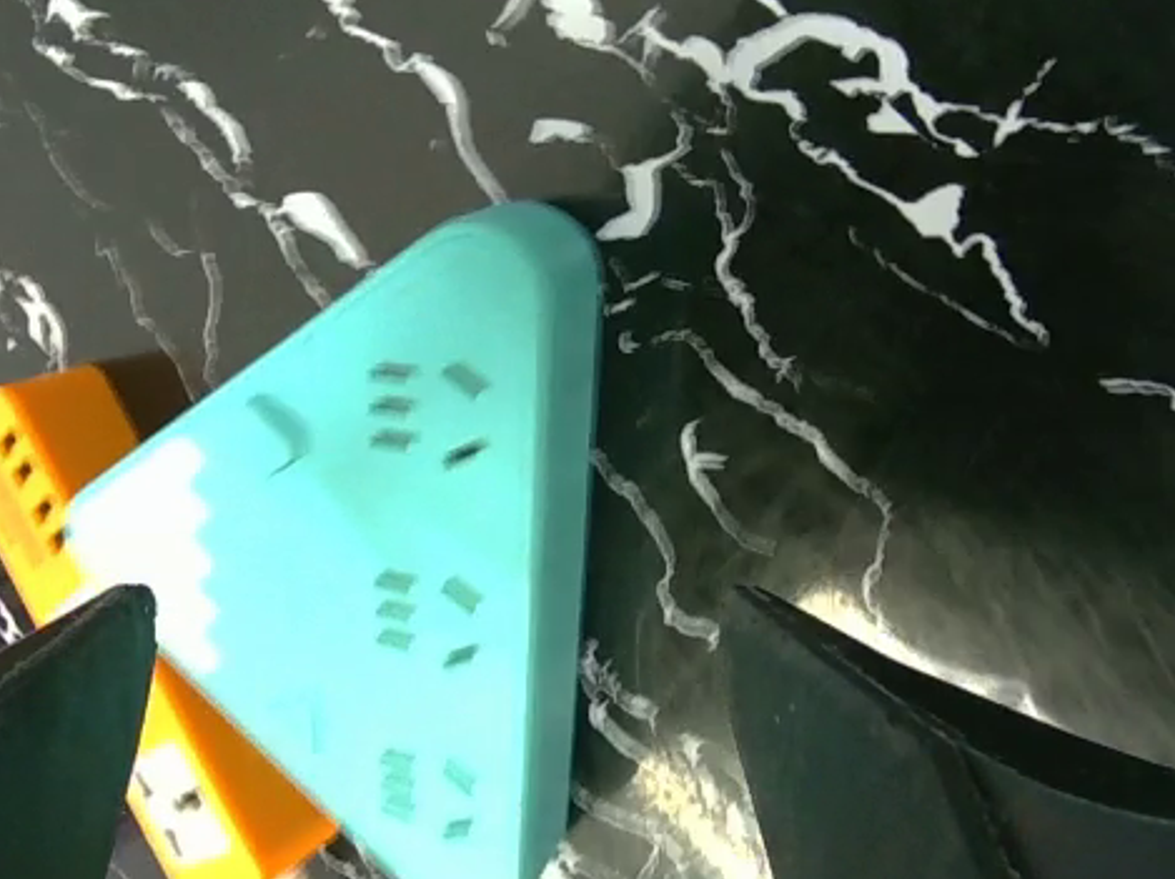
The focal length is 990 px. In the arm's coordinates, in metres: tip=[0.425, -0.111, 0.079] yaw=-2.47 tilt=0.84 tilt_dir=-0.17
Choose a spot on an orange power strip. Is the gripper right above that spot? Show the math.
Orange power strip: at (226, 825)
Going straight down, the gripper lands at: (565, 542)
Offset right in the image ≈ -0.102 m
Offset up in the image ≈ -0.101 m
Image right, in the arm's axes = (cos(yaw), sin(yaw)) = (cos(-2.47), sin(-2.47)) = (-0.783, -0.622)
Image up, in the arm's axes = (-sin(yaw), cos(yaw)) = (0.622, -0.783)
Move = offset right * image right + offset up * image up = -0.102 * (-0.783, -0.622) + (-0.101) * (0.622, -0.783) = (0.017, 0.143) m
New position = tip + move = (0.425, -0.111) + (0.017, 0.143) = (0.442, 0.032) m
Length of the move = sqrt(0.017^2 + 0.143^2) = 0.144 m
Lined up (within 0.02 m)? 0.144 >= 0.02, so no
